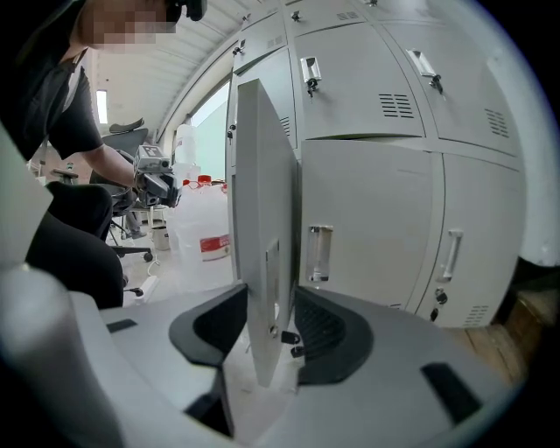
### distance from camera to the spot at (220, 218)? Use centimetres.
51.7 centimetres

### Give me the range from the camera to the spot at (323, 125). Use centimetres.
24.5 centimetres

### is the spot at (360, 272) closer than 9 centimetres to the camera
no

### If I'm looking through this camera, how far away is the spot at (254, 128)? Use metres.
0.096 metres

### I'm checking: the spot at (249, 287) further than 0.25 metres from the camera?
no

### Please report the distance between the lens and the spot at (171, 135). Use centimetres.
271.9 centimetres

